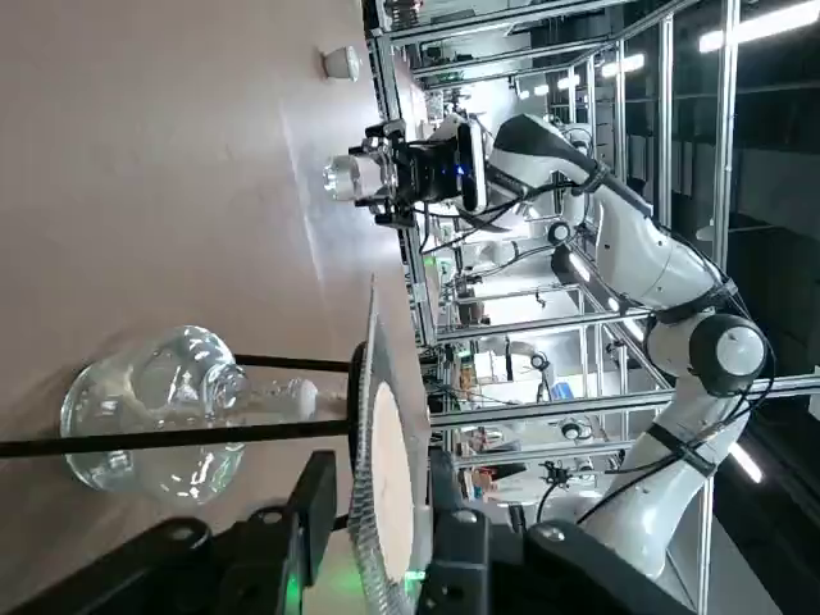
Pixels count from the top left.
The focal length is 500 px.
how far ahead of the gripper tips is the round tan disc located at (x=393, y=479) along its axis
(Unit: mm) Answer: 54 mm.
